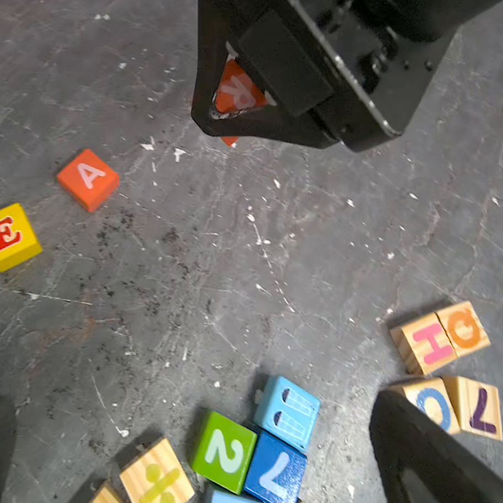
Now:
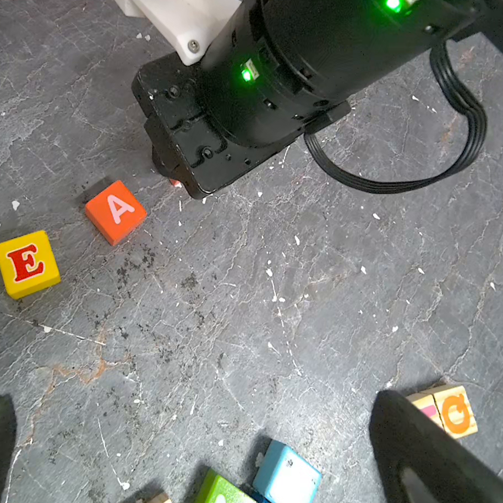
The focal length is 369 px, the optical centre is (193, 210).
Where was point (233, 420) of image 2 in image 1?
[227, 361]
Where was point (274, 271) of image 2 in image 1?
[256, 215]
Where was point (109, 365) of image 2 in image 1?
[97, 323]
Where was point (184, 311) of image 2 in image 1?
[167, 264]
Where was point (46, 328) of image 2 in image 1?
[33, 295]
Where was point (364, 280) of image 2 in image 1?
[352, 212]
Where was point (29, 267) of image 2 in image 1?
[7, 237]
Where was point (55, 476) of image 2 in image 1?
[54, 430]
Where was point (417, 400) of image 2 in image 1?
[420, 323]
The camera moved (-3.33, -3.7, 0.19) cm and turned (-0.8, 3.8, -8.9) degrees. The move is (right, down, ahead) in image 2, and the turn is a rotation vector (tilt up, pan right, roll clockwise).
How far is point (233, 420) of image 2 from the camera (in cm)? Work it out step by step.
In image 1: (227, 361)
Lens distortion: small, but non-square pixels can throw off triangulation
Depth ≈ 23.5 cm
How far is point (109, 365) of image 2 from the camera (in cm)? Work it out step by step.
In image 1: (97, 323)
Lens distortion: small, but non-square pixels can throw off triangulation
Depth ≈ 22.6 cm
